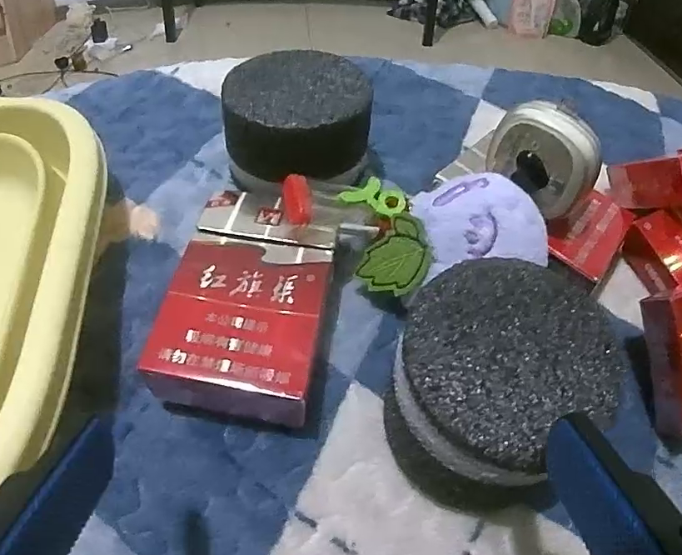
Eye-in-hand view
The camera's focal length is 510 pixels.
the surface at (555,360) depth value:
13.1 cm
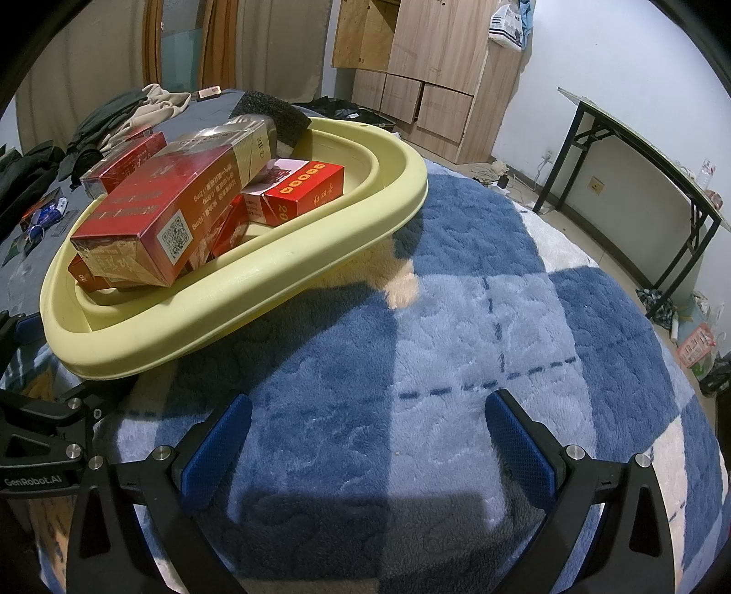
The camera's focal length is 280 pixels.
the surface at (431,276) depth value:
13.0 cm
